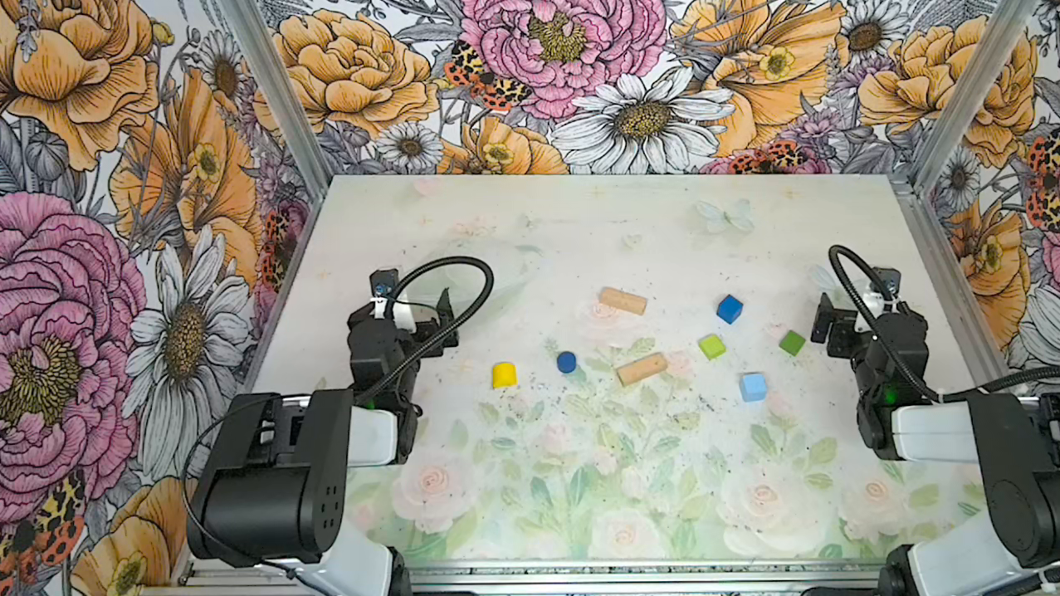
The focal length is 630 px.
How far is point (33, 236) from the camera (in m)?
0.624
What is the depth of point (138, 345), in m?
0.766
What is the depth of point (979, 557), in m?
0.562
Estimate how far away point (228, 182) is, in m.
0.960
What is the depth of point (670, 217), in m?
1.179
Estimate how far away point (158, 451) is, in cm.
80.4
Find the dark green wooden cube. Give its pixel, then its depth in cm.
(793, 341), 100.9 cm
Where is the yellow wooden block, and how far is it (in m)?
(504, 374), 0.960 m
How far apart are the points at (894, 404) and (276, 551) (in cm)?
62.1
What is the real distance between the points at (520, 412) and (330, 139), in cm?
64.2
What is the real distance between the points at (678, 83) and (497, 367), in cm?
57.0
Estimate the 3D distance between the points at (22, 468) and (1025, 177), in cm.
133.0
